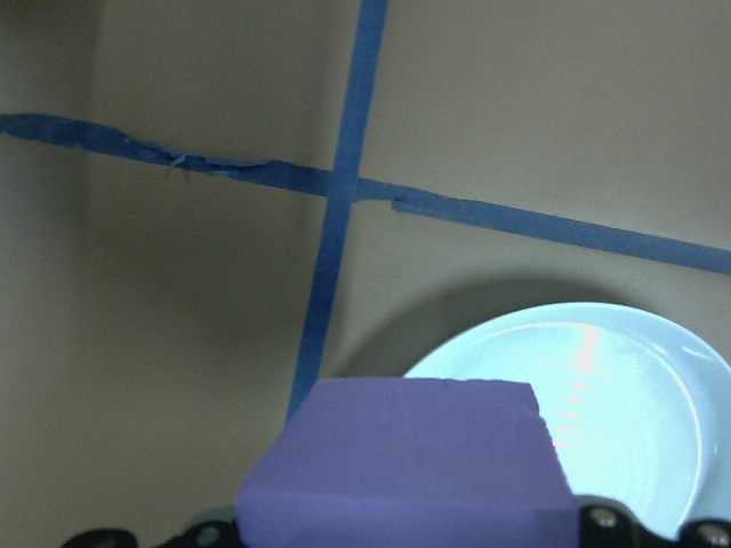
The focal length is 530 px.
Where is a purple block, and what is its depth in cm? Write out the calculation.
Position in the image: (384, 462)
Opposite edges: (259, 462), (557, 462)
Size in the image = 557 - 259 = 298 px
True size ≈ 6.5 cm
Depth = focal length × true size / size in the image = 530 × 6.5 / 298 = 11.6 cm
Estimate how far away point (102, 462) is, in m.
0.223
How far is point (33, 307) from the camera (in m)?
0.206
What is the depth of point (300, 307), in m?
0.215
